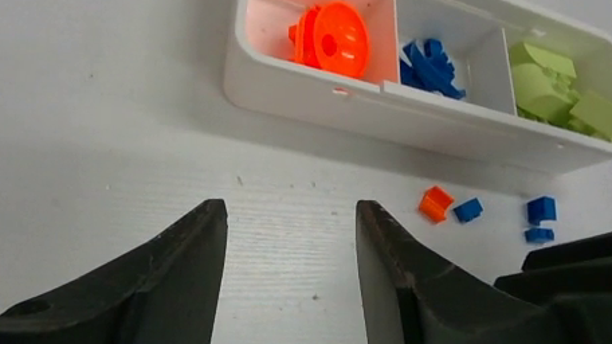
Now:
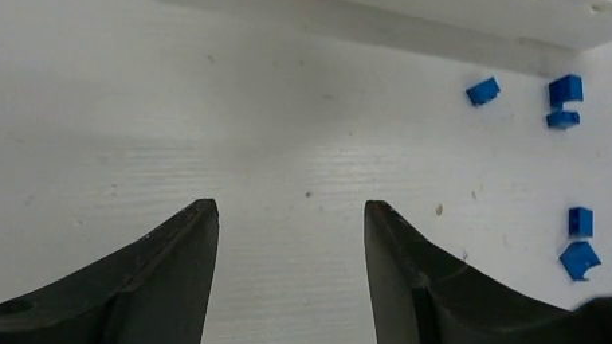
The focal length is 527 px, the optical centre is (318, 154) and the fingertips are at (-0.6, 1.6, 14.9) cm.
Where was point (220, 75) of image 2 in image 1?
[246, 193]
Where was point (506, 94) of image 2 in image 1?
[489, 212]
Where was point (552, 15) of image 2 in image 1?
[526, 148]
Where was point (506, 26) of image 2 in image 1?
[488, 155]
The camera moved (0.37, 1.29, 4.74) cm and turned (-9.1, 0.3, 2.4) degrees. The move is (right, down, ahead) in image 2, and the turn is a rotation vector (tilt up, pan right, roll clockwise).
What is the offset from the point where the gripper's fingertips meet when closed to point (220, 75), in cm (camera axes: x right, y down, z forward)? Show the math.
In image 1: (246, 193)
Lens distortion: small
With the camera's turn undone = (246, 193) rotated by (9.1, -0.3, -2.4) degrees = (243, 112)
Shift in y = 112 − 75 = 37 px
Pixels from centre = 112 − 154 = -42 px
Depth = (focal length × move down − pixels from centre × move ahead) / shift = (527 × 1.29 − (-42) × 4.74) / 37 = (679.83 − (-199.08)) / 37 = 878.91 / 37 = 23.8 cm
Right of the camera = (x − centre x) × depth / focal length = (220 − 318) × 23.8 / 527 = -4.4 cm
Down from the camera = (y − centre y) × depth / focal length = (75 − 154) × 23.8 / 527 = -3.6 cm
From the fingertips = (right, down, depth) − fingertips = (-4.4, -3.6, 23.8) − (-0.6, 1.6, 14.9) = (-3.8, -5.2, 8.9) cm
Between the fingers? no
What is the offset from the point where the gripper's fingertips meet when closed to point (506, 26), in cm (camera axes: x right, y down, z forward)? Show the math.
In image 1: (488, 155)
Lens distortion: small
With the camera's turn undone = (488, 155) rotated by (9.1, -0.3, -2.4) degrees = (485, 64)
Shift in y = 64 − 26 = 38 px
Pixels from centre = 64 − 154 = -90 px
Depth = (focal length × move down − pixels from centre × move ahead) / shift = (527 × 1.29 − (-90) × 4.74) / 38 = (679.83 − (-426.6)) / 38 = 1106.43 / 38 = 29.1 cm
Right of the camera = (x − centre x) × depth / focal length = (506 − 318) × 29.1 / 527 = 10.4 cm
Down from the camera = (y − centre y) × depth / focal length = (26 − 154) × 29.1 / 527 = -7.1 cm
From the fingertips = (right, down, depth) − fingertips = (10.4, -7.1, 29.1) − (-0.6, 1.6, 14.9) = (11.0, -8.7, 14.2) cm
Between the fingers? no
